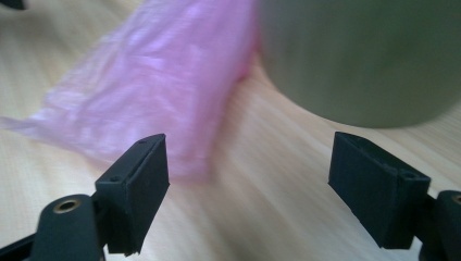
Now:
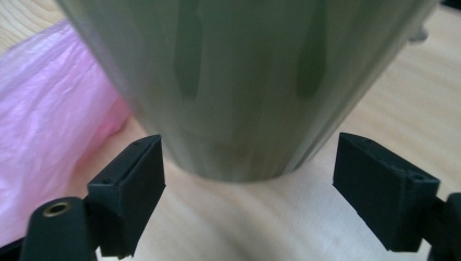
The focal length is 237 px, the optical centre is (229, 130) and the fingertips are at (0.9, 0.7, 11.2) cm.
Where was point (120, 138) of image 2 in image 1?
[245, 85]
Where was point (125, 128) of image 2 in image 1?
[250, 77]
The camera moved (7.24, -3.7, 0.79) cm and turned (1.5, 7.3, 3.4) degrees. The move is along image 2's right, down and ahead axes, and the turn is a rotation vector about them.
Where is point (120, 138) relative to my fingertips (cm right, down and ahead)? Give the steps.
Match in image 1: (245, 85)
Lens distortion: small
Without the rotation = (245, 85) rotated by (-1.5, -7.3, -3.4) degrees = (212, 91)
Disparity in x = 212 - 120 = 92 px
Pixels from centre = 212 - 229 = -17 px
Depth = (focal length * move right - pixels from centre * move ahead) / disparity = (237 * 7.24 - (-17) * 0.79) / 92 = (1715.88 - (-13.43)) / 92 = 1729.31 / 92 = 18.8 cm
Right of the camera = (x - centre x) * depth / focal length = (120 - 229) * 18.8 / 237 = -8.6 cm
Down from the camera = (y - centre y) * depth / focal length = (138 - 130) * 18.8 / 237 = 0.6 cm
From the fingertips = (right, down, depth) - fingertips = (-8.6, 0.6, 18.8) - (0.9, 0.7, 11.2) = (-9.5, -0.1, 7.6) cm
Between the fingers? no
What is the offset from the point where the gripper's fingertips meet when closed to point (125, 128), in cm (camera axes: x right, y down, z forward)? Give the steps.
Match in image 1: (250, 77)
Lens distortion: small
Without the rotation = (250, 77) rotated by (-1.5, -7.3, -3.4) degrees = (217, 83)
Disparity in x = 217 - 125 = 92 px
Pixels from centre = 217 - 229 = -12 px
Depth = (focal length * move right - pixels from centre * move ahead) / disparity = (237 * 7.24 - (-12) * 0.79) / 92 = (1715.88 - (-9.48)) / 92 = 1725.36 / 92 = 18.8 cm
Right of the camera = (x - centre x) * depth / focal length = (125 - 229) * 18.8 / 237 = -8.2 cm
Down from the camera = (y - centre y) * depth / focal length = (128 - 130) * 18.8 / 237 = -0.2 cm
From the fingertips = (right, down, depth) - fingertips = (-8.2, -0.2, 18.8) - (0.9, 0.7, 11.2) = (-9.1, -0.9, 7.6) cm
Between the fingers? no
